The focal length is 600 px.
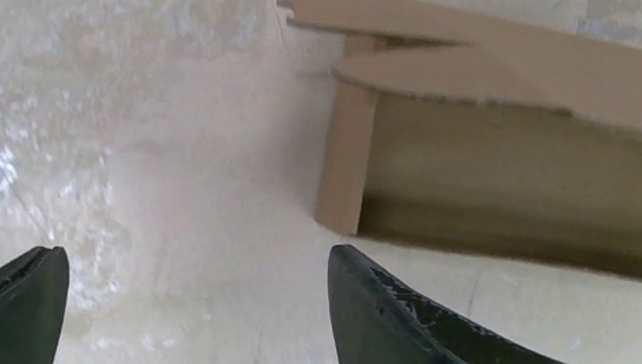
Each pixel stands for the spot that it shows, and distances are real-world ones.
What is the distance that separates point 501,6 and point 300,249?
15.2 cm

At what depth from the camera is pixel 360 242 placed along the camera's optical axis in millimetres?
291

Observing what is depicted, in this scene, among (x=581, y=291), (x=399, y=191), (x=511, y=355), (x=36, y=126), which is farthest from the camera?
(x=581, y=291)

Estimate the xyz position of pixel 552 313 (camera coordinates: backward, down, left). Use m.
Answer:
(-0.314, 0.064, -0.111)

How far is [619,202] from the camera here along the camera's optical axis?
31.9 centimetres

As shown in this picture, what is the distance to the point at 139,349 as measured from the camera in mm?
270

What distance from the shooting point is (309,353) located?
0.944 ft

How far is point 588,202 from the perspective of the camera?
12.41 inches

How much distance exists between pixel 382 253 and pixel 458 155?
60 mm

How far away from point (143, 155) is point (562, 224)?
0.676 feet

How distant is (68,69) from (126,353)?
134mm

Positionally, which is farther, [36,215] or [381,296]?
[36,215]

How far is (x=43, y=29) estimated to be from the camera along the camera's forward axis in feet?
0.83

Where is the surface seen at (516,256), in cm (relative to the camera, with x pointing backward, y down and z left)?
(-30.7, 3.6, -9.3)

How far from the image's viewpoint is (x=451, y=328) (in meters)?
0.10

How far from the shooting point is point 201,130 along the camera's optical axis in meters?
0.27

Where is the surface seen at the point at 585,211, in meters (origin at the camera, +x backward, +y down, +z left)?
(-0.315, 0.014, -0.128)

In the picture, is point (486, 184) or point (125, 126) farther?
point (486, 184)

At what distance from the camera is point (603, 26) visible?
0.31m

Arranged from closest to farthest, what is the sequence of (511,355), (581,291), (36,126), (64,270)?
(511,355), (64,270), (36,126), (581,291)

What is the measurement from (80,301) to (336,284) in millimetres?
168

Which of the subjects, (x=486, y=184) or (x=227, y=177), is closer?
(x=227, y=177)
